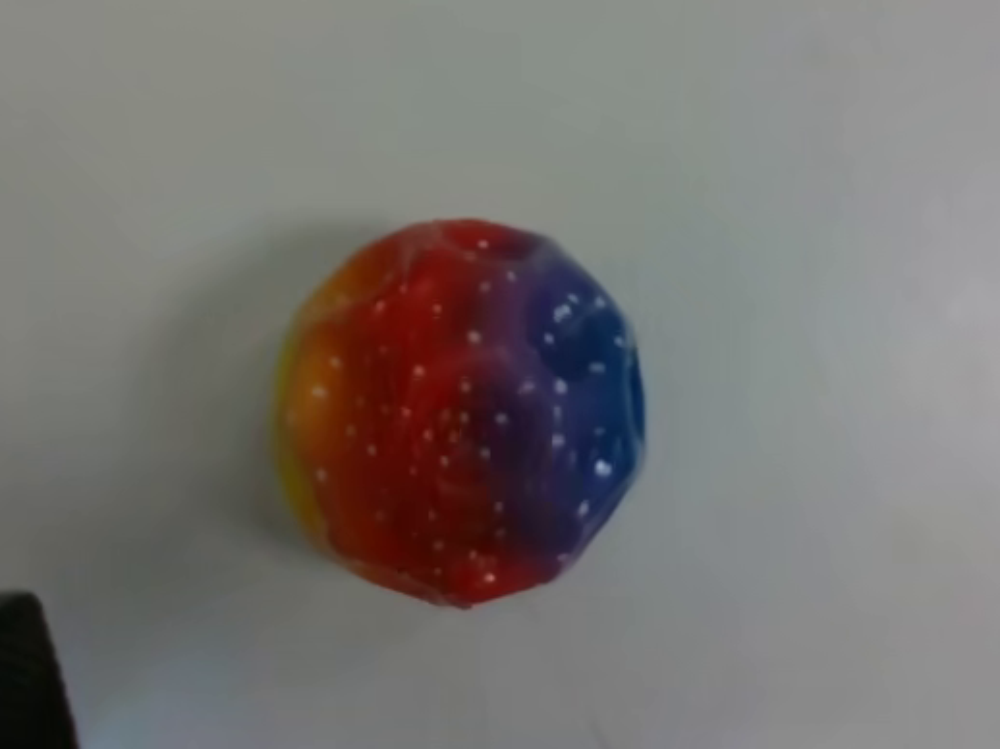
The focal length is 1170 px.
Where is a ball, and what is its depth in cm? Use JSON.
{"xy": [460, 410], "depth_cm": 16.2}
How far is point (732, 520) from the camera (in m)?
0.236
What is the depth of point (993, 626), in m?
0.242
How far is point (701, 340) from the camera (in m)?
0.236
